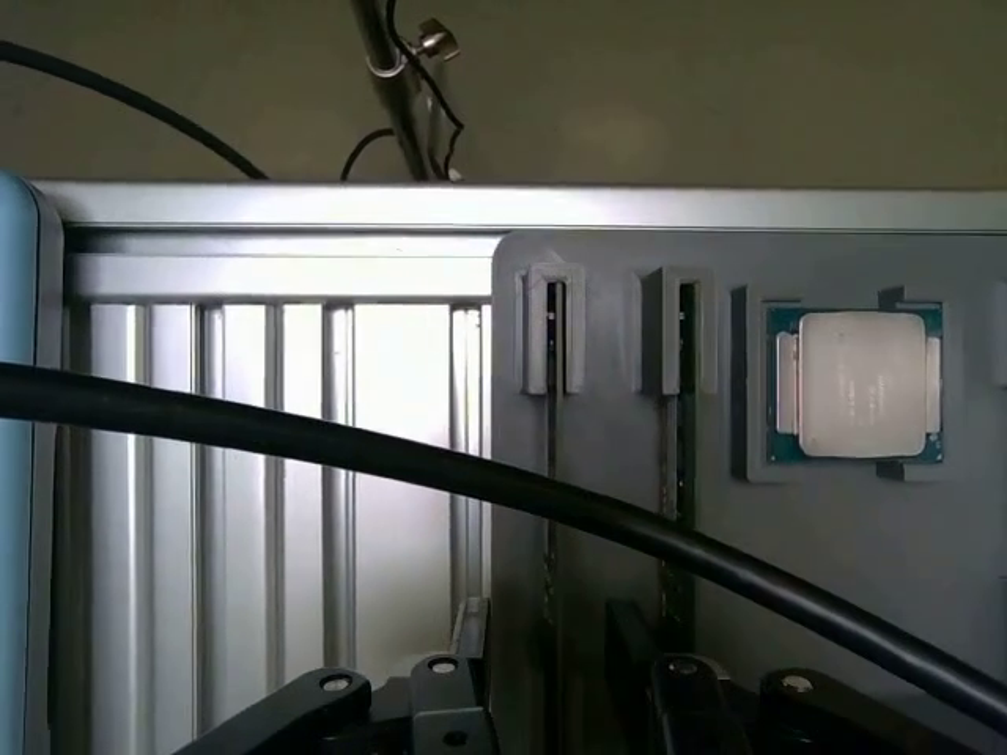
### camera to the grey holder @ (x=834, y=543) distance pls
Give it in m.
0.190m

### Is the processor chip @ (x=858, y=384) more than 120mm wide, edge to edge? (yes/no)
no

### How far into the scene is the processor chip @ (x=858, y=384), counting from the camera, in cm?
17.7cm

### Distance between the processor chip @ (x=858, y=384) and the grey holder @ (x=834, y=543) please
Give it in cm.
5.1cm

